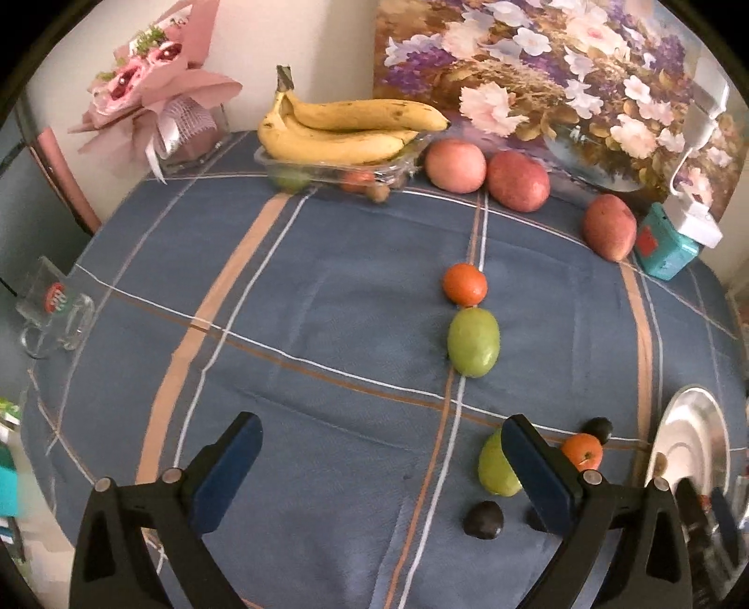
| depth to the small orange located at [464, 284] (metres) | 0.219 |
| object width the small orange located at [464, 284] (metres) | 0.037 |
